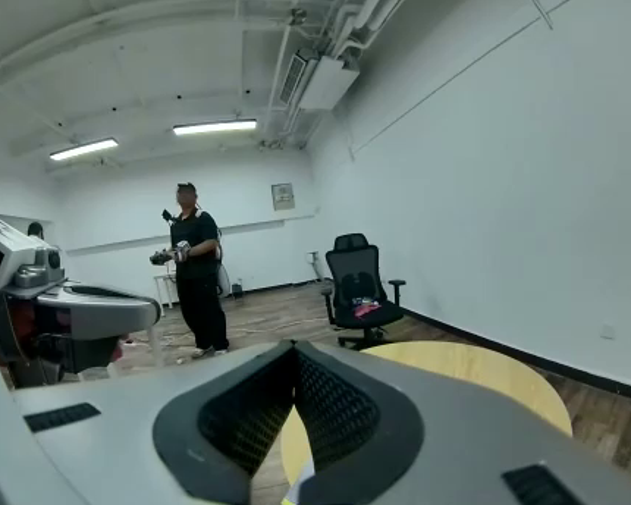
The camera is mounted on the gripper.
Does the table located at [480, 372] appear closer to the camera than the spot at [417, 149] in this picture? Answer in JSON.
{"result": true}
